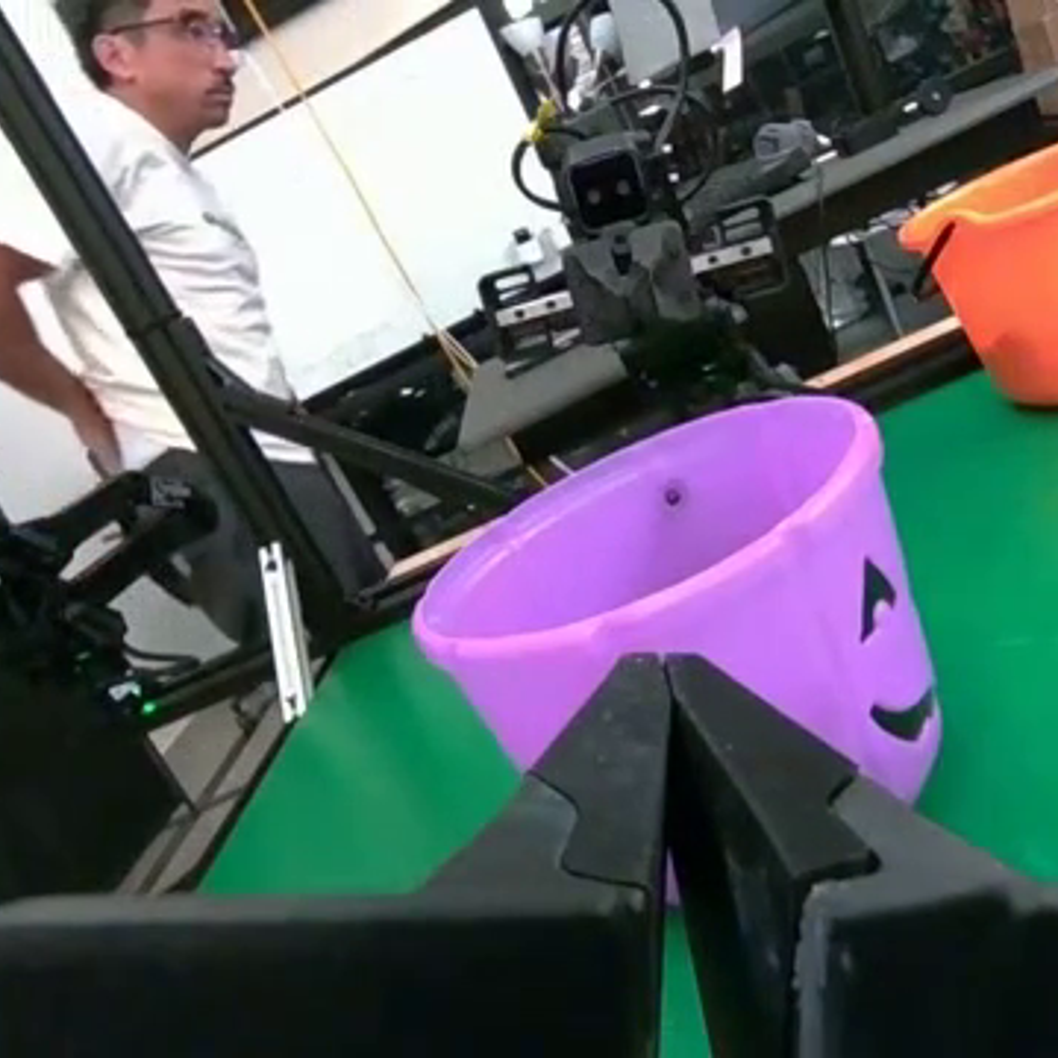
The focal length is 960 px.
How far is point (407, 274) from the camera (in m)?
3.79
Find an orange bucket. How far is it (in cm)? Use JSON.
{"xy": [1053, 245], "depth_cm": 52.1}
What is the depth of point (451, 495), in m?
0.79
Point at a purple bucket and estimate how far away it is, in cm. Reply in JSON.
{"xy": [759, 498], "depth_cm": 40.8}
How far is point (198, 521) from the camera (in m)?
0.76
